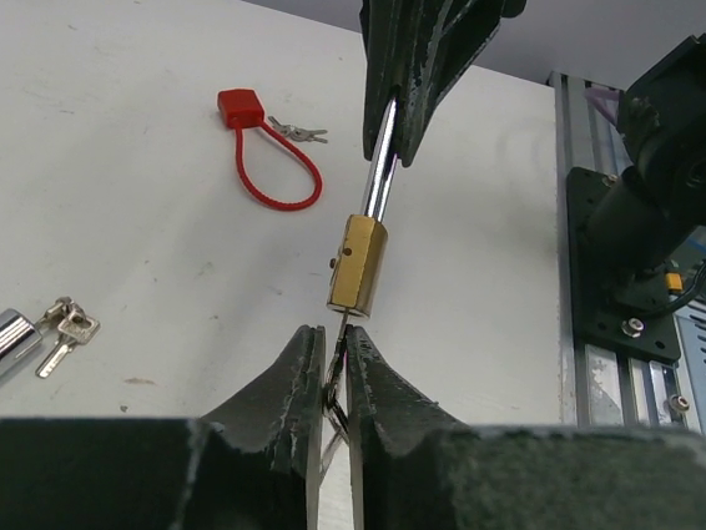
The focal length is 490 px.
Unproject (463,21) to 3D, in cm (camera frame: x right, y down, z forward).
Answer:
(3.9, -8.7, 17.8)

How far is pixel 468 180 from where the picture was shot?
427 mm

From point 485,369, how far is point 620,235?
0.491 ft

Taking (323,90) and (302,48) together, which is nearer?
(323,90)

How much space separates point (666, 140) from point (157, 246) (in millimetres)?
320

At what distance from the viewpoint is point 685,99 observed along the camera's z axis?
29.2cm

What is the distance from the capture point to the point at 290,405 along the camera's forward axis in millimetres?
85

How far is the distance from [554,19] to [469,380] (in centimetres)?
47.6

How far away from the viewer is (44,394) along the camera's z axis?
0.243 meters

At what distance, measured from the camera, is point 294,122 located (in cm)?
43.9

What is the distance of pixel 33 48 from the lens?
450mm

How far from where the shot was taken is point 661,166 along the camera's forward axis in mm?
301

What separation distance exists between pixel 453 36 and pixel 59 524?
0.184 meters

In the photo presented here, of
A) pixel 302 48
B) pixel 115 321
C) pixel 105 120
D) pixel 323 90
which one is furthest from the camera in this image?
pixel 302 48

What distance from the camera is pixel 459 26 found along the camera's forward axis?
178 millimetres

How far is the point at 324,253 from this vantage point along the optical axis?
342 millimetres

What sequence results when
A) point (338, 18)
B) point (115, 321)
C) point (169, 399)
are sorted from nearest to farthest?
point (169, 399) < point (115, 321) < point (338, 18)

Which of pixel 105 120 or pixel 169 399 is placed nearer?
pixel 169 399

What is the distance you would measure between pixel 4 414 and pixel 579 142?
52.4 cm

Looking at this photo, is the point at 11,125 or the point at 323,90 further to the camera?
the point at 323,90

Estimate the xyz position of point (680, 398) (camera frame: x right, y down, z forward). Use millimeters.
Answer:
(207, 84, 311)

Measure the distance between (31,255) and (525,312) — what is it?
32.6 cm

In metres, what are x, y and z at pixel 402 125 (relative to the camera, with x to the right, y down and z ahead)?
(0.015, -0.042, 0.148)
